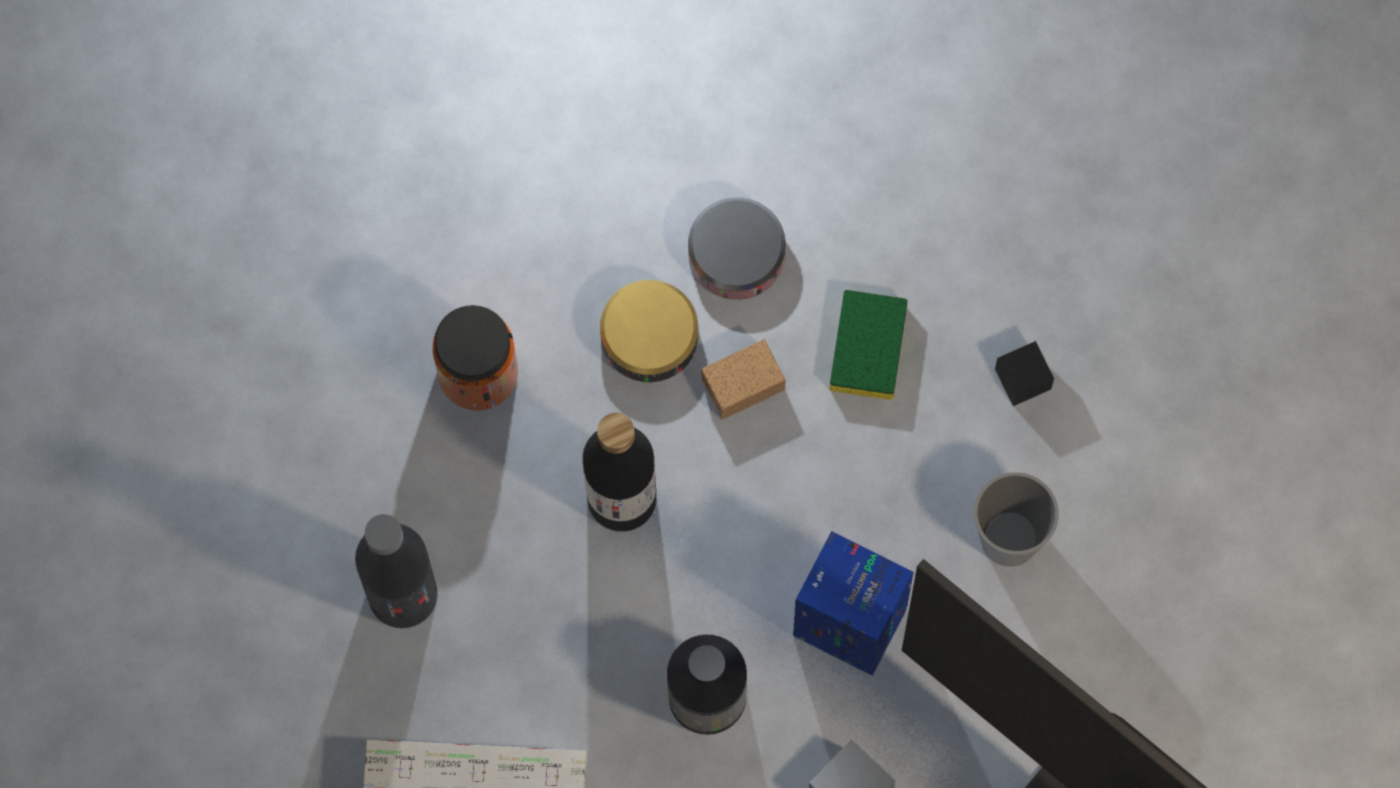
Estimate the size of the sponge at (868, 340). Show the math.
Actual size ≈ 9.0 cm
Opposite edges: (860, 395), (875, 294)
Apparent size = √((875 − 860)² + (395 − 294)²) = 102 px
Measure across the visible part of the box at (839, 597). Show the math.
Actual size ≈ 8.6 cm
Opposite edges: (806, 580), (897, 626)
Apparent size = √((897 − 806)² + (626 − 580)²) = 102 px
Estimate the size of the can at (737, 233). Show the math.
Actual size ≈ 9.0 cm
Opposite edges: (737, 197), (737, 299)
Apparent size = 299 − 197 = 102 px
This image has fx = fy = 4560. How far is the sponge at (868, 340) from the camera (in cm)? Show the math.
Distance from the camera = focal length × actual size ÷ apparent size = 4560 × 9.0 ÷ 102 = 402.4 cm
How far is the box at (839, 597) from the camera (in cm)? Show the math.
Distance from the camera = focal length × actual size ÷ apparent size = 4560 × 8.6 ÷ 102 = 384.5 cm
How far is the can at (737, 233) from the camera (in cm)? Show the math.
Distance from the camera = focal length × actual size ÷ apparent size = 4560 × 9.0 ÷ 102 = 402.4 cm
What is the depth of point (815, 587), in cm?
375.2
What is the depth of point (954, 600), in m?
3.51
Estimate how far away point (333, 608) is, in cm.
389.8
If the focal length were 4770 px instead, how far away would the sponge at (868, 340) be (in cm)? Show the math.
Distance from the camera = focal length × actual size ÷ apparent size = 4770 × 9.0 ÷ 102 = 420.9 cm
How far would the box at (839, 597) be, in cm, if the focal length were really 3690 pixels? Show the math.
Distance from the camera = focal length × actual size ÷ apparent size = 3690 × 8.6 ÷ 102 = 311.1 cm
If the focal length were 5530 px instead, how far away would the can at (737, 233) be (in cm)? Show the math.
Distance from the camera = focal length × actual size ÷ apparent size = 5530 × 9.0 ÷ 102 = 487.9 cm
